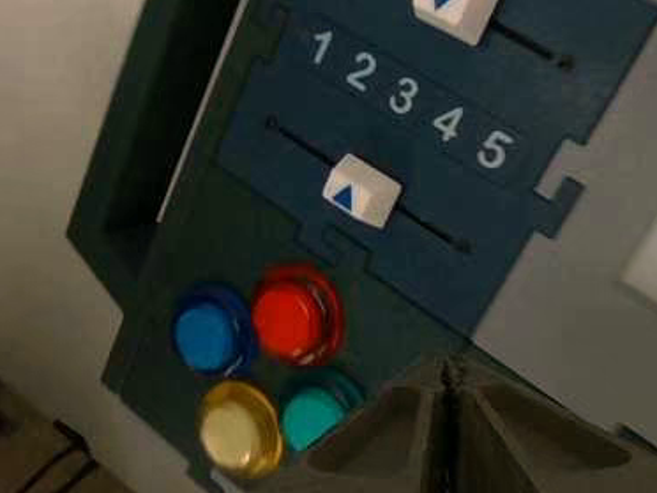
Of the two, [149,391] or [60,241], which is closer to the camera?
[149,391]

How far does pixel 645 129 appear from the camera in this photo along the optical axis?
17.7 cm

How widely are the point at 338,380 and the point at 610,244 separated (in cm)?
9.2

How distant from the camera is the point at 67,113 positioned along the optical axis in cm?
39.9

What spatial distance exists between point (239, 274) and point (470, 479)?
14.0 cm

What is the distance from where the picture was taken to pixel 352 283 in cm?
22.4

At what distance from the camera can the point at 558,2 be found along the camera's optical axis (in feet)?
0.599

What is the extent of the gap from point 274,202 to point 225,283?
0.034 metres

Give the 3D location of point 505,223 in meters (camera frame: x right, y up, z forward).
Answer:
(0.048, 0.006, 0.197)

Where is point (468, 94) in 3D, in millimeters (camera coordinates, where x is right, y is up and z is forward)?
(38, 40, 197)

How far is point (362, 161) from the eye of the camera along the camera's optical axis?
0.709 ft

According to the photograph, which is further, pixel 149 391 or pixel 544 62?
pixel 149 391

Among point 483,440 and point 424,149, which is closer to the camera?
point 483,440

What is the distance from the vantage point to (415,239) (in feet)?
0.693

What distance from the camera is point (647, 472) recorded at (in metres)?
0.083

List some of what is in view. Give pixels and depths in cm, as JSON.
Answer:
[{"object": "bottom slider", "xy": [361, 191], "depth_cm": 20.2}]

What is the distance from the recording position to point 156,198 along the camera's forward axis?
28.3 centimetres
